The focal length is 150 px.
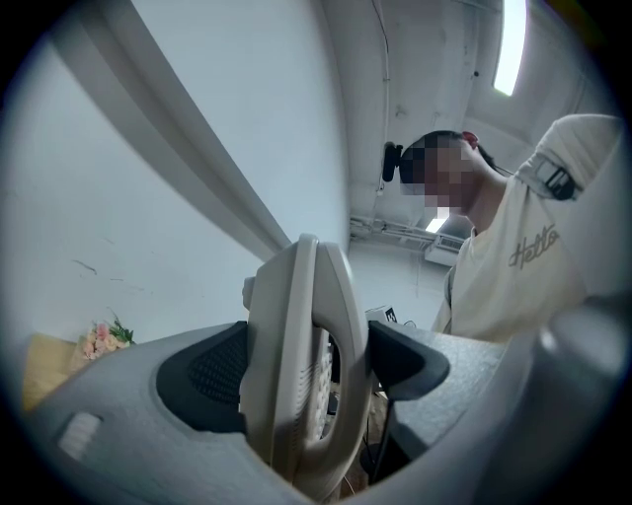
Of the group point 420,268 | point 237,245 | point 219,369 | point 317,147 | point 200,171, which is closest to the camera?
point 219,369

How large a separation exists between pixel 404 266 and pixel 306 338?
12.298 feet

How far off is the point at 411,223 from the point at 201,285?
328.0 centimetres

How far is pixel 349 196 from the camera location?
8.169ft

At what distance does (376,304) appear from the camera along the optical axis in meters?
2.978

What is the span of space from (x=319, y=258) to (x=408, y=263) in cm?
380.1

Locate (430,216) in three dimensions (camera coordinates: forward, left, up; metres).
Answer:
(2.345, -2.142, 0.644)

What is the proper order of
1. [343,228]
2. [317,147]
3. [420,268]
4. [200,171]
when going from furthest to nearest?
1. [420,268]
2. [343,228]
3. [317,147]
4. [200,171]

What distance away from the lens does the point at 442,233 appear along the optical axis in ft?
8.132

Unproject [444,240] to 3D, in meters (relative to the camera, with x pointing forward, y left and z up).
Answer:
(2.497, -2.666, 0.221)

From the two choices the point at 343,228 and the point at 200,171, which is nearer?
the point at 200,171

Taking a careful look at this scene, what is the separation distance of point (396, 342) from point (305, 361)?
0.183ft

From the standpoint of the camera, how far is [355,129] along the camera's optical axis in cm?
155.5

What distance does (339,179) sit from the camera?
1.672 metres

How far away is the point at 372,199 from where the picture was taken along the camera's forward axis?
247.6 cm

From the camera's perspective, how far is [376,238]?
3465mm

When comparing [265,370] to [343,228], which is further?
[343,228]

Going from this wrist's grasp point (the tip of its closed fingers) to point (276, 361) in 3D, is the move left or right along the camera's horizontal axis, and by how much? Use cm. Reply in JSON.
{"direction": "left", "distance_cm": 3.3}

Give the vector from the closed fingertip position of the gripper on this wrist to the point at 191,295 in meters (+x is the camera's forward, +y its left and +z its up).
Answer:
(0.391, 0.521, -0.132)

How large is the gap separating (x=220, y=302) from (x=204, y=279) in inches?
6.38

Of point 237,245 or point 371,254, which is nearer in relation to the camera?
point 237,245

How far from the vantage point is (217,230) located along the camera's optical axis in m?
0.588

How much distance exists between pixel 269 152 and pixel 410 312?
3.596 m

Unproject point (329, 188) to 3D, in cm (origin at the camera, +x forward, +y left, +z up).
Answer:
(140.0, -14.0, 61.2)

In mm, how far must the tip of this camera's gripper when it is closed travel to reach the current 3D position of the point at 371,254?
3602

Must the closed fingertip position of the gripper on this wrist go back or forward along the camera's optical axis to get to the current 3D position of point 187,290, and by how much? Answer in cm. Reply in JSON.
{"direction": "forward", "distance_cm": 37.3}

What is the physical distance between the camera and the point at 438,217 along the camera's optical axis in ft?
6.203
